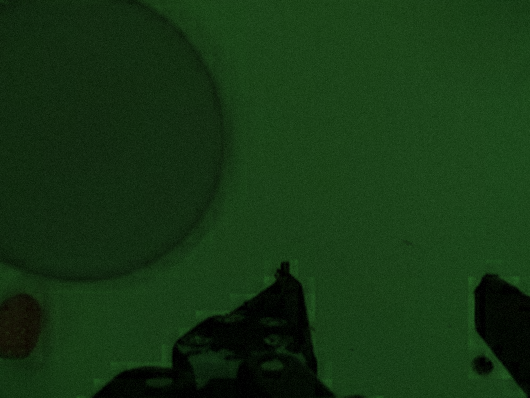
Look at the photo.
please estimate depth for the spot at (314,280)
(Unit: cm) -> 52.5 centimeters
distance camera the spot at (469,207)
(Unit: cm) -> 52.5 centimeters
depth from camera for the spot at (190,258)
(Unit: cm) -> 51.9 centimeters
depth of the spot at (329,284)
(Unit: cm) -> 52.4 centimeters
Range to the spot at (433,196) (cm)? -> 52.5 centimeters
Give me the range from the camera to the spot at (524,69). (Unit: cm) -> 52.3 centimeters
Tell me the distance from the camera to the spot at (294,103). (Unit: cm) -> 52.1 centimeters
